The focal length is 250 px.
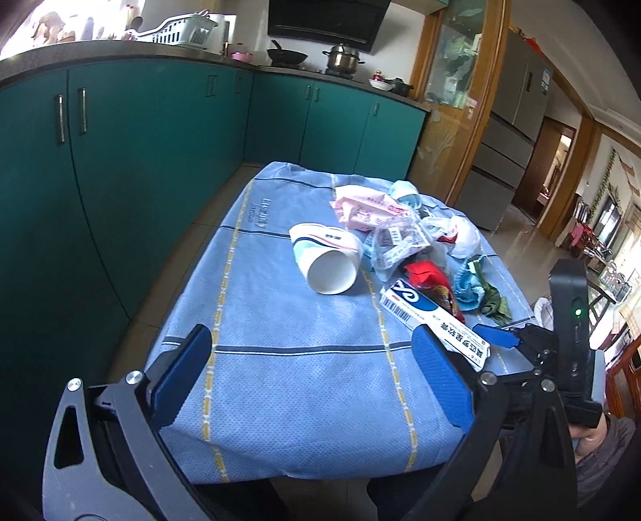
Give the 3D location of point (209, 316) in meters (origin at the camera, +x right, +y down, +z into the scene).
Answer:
(-0.089, 0.052, 0.201)

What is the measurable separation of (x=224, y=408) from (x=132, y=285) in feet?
2.19

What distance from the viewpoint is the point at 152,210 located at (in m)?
0.66

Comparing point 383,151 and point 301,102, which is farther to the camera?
point 383,151

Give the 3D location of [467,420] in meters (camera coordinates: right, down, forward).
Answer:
(0.051, 0.052, 0.054)

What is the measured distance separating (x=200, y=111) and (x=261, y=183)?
2.248ft

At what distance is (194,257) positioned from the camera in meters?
0.91

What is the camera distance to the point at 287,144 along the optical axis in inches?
65.15

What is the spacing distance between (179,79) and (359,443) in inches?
36.87

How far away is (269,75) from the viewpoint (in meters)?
1.32

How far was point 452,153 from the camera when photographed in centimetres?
120.0

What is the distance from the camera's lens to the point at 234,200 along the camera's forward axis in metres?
1.31

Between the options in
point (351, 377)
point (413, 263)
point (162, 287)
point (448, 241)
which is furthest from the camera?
point (162, 287)

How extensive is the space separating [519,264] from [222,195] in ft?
7.76

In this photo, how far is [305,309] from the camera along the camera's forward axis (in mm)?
233

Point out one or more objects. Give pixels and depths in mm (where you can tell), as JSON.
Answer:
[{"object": "tipped paper cup", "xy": [327, 263], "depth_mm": 234}, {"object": "blue cloth", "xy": [281, 361], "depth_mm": 187}, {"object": "fridge", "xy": [509, 132]}]

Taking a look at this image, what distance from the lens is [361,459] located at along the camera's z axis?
13.4cm

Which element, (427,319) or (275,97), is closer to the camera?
(427,319)
